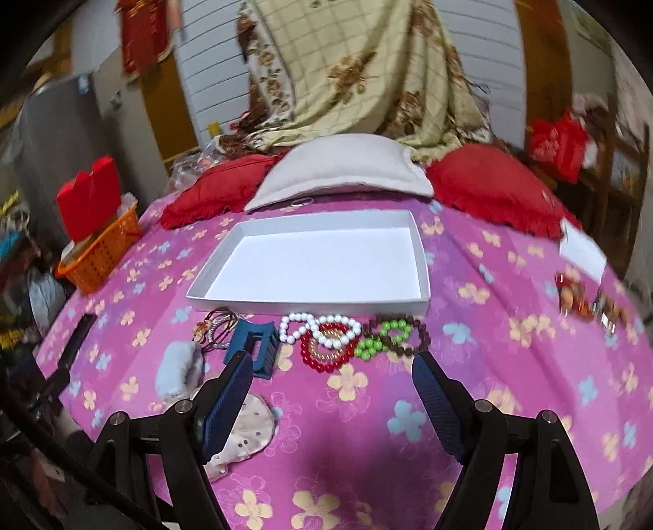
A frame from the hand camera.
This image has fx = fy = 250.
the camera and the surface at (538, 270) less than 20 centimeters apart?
nope

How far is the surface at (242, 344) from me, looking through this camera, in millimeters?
The surface at (242, 344) has a depth from the camera of 267 millimeters.

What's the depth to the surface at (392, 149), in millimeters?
Relative to the camera, the surface at (392, 149) sits at a depth of 533 millimeters.

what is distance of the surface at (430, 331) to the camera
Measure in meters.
The surface at (430, 331) is at a depth of 0.271 meters.

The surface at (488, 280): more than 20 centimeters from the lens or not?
yep

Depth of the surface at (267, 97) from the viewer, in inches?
The surface at (267, 97) is at a depth of 33.2 inches.

